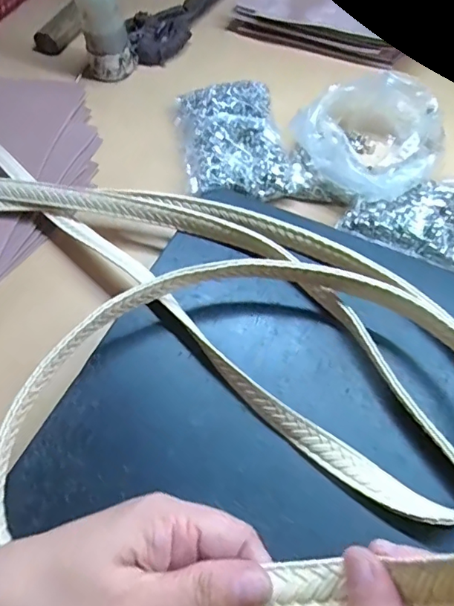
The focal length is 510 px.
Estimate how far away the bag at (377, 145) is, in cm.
43.6
